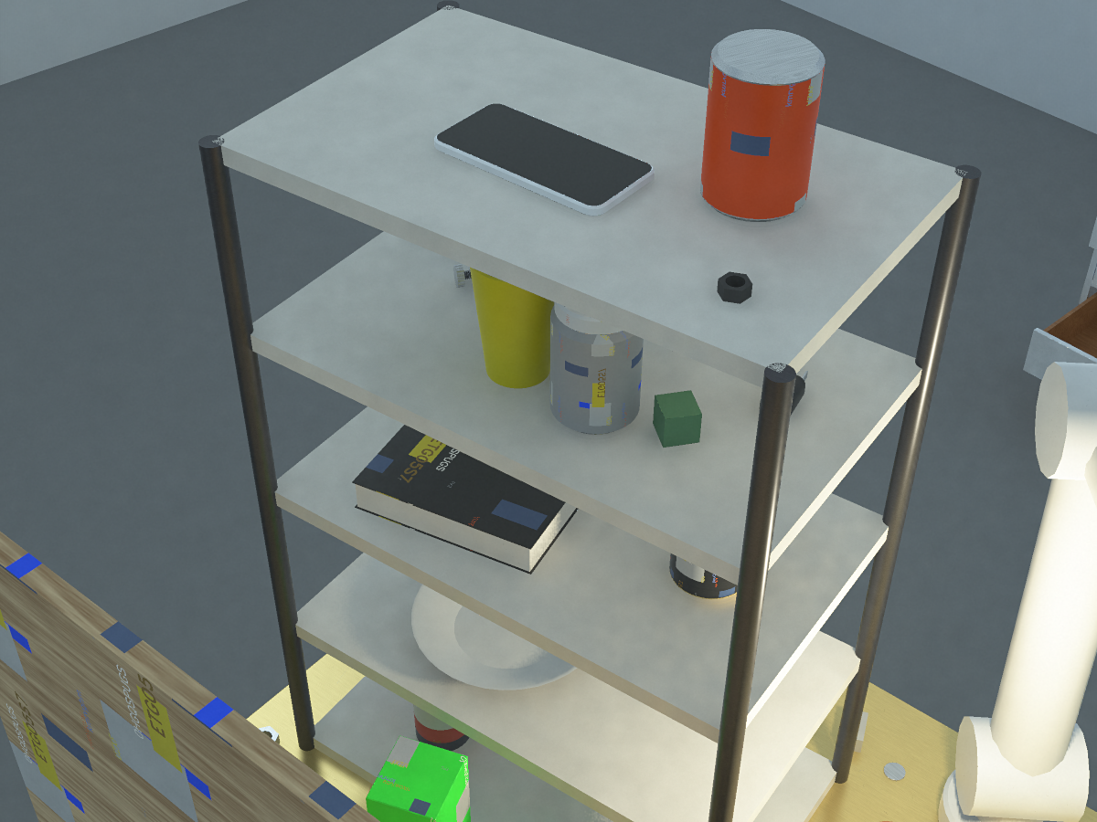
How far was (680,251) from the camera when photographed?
99.2cm

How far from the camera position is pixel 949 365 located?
3.268 m

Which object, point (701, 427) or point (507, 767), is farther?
point (507, 767)

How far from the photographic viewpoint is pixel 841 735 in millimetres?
1479

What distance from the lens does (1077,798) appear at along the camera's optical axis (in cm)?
137.8

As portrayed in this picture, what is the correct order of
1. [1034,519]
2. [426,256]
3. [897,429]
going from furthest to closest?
1. [897,429]
2. [1034,519]
3. [426,256]

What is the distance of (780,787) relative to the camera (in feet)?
4.919

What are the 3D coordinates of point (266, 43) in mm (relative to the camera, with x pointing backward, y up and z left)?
(-4435, 1092, 837)

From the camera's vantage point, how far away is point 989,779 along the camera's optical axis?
138.1 centimetres

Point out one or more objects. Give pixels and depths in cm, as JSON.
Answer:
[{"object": "book", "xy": [461, 500], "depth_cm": 126.8}, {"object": "can", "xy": [761, 124], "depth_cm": 96.7}]

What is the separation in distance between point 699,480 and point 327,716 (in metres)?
0.654

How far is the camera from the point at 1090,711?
8.342 feet

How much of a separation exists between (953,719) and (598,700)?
1356 mm

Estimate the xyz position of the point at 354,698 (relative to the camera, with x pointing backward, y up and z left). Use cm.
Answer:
(-158.4, -30.5, 20.6)

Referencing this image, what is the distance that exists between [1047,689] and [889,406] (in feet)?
1.165

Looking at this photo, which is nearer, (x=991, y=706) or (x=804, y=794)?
(x=804, y=794)

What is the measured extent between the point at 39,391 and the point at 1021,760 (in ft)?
7.855

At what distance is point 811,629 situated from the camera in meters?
1.199
